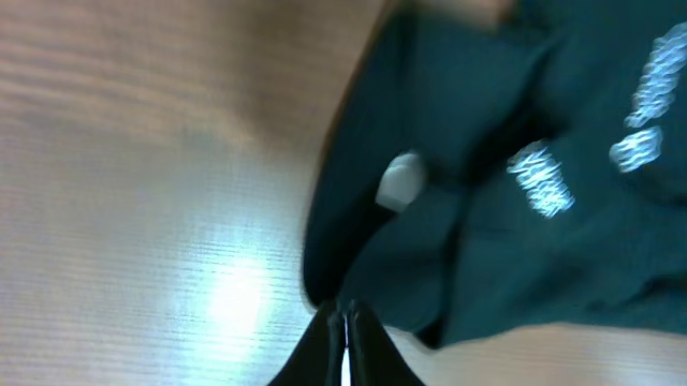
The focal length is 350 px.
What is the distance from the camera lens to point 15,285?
7.53 inches

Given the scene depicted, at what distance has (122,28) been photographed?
18.3 centimetres

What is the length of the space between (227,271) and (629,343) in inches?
12.33

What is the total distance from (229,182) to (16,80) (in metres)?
0.117

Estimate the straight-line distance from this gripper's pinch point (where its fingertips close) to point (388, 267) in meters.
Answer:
0.126

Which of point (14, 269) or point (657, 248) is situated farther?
point (657, 248)

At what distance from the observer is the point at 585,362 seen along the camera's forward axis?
0.884ft

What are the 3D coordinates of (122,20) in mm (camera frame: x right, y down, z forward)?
(-119, -92, 183)

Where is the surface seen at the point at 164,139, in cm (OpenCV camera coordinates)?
(-10.2, -3.0, 19.5)

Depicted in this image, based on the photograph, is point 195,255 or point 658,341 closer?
point 195,255

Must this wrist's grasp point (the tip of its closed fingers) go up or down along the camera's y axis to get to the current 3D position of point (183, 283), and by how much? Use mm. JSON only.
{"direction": "down", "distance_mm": 20}

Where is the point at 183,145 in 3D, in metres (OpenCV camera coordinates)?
(-0.092, -0.027, 0.197)

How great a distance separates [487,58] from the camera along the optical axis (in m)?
0.206

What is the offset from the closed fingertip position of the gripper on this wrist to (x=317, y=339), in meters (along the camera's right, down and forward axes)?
(-0.005, -0.005, -0.026)

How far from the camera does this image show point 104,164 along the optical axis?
7.52 inches

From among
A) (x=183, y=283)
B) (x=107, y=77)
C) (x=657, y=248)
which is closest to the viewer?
(x=107, y=77)

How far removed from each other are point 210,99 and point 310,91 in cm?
5.7

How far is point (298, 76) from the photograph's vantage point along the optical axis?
0.663ft

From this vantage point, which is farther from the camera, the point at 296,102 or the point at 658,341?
the point at 658,341

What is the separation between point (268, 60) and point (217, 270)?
127 millimetres

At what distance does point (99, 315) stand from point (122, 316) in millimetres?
13

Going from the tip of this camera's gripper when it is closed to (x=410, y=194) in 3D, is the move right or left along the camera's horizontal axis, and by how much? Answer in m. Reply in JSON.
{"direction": "right", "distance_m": 0.042}

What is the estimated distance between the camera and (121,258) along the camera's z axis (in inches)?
7.84

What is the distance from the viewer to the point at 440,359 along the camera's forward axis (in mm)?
245

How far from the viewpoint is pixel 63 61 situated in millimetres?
181

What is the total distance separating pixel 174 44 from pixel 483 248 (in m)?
0.221

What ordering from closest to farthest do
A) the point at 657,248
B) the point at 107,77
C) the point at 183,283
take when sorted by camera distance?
the point at 107,77 < the point at 183,283 < the point at 657,248
